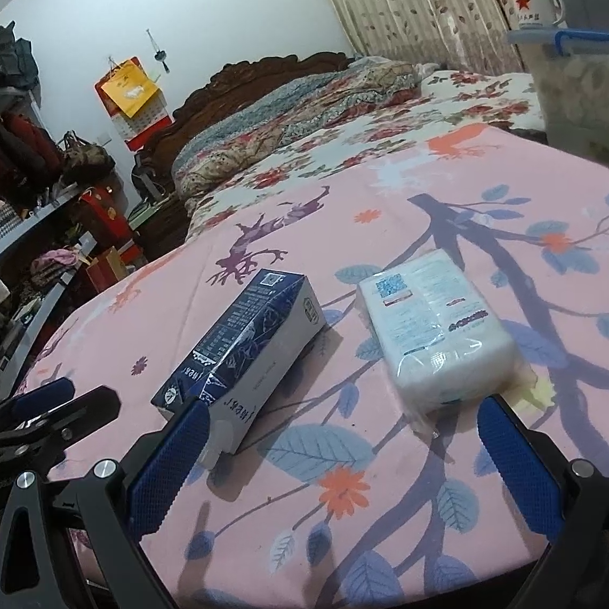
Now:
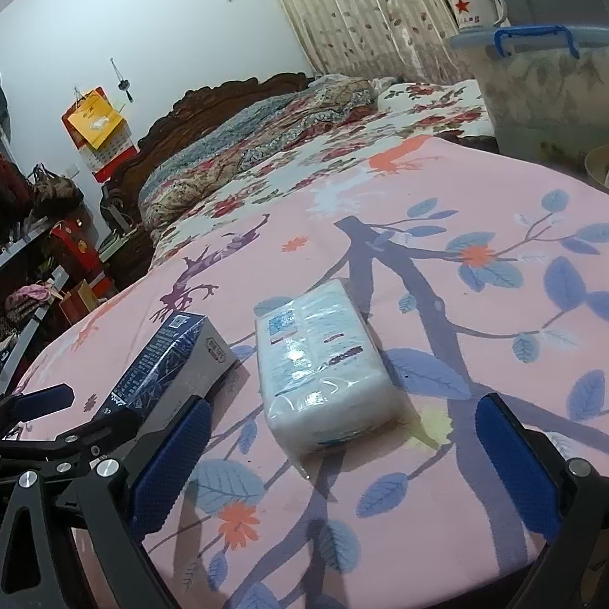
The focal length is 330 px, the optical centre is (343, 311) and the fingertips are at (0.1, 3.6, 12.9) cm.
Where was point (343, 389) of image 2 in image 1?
[474, 349]
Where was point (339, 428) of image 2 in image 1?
[463, 388]
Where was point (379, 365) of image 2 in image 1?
[503, 329]
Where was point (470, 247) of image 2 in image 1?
[549, 233]
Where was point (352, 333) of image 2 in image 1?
[473, 299]
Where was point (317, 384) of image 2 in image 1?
[447, 344]
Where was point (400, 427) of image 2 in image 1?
[510, 391]
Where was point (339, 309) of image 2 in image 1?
[453, 276]
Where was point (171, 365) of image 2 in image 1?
[269, 323]
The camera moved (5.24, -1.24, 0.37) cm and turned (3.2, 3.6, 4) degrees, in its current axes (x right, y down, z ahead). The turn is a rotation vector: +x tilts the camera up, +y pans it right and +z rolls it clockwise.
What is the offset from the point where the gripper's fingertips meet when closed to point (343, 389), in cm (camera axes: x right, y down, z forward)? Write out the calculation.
Same point in image 1: (474, 349)
Lens distortion: too large to triangulate
Estimated depth: about 13.9 cm
Right of the camera = (x - centre x) * depth / focal length = (343 - 343) * 13.9 / 330 = 0.0 cm
Down from the camera = (y - centre y) * depth / focal length = (389 - 311) * 13.9 / 330 = 3.3 cm
From the fingertips = (right, down, depth) - fingertips = (0.0, 3.3, 13.9) - (0.1, 3.6, 12.9) = (-0.1, -0.3, 1.0) cm
Between the fingers? maybe
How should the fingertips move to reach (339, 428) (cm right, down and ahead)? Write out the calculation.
Same point in image 1: (463, 388)
Lens distortion: too large to triangulate
Estimated depth: about 14.2 cm
Right of the camera: about -0.2 cm
Down from the camera: about 5.3 cm
From the fingertips = (right, down, depth) - fingertips = (-0.2, 5.3, 14.2) - (0.1, 3.6, 12.9) = (-0.3, 1.7, 1.3) cm
Between the fingers? no
